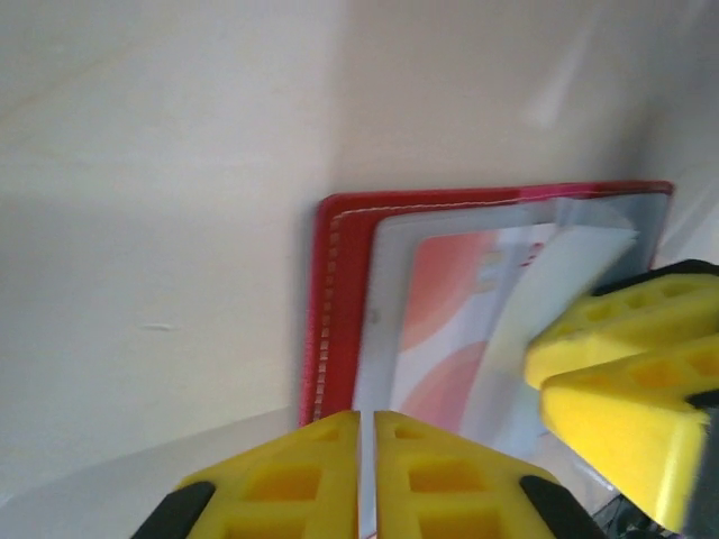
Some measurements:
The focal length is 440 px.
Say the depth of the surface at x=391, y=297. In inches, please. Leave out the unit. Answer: 3.9
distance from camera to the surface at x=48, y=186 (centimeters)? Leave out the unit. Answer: 6.0
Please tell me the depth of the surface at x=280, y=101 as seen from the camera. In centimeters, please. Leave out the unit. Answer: 7.4
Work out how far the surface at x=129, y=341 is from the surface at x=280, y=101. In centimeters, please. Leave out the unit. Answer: 4.8
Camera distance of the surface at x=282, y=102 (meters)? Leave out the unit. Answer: 0.075
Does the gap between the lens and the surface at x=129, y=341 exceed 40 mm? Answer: yep
